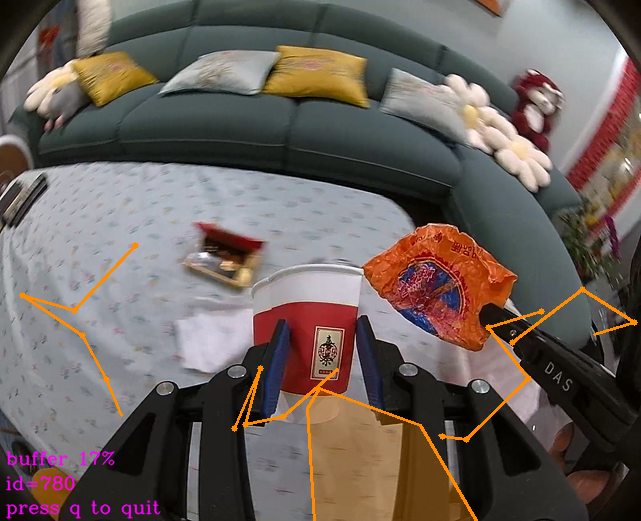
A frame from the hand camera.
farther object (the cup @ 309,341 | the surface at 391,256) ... surface at 391,256
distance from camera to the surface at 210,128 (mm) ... 693
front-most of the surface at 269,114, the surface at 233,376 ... surface at 233,376
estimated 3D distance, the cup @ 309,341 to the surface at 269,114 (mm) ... 839
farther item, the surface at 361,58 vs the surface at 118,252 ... surface at 361,58
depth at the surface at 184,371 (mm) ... 229
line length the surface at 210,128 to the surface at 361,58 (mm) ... 865
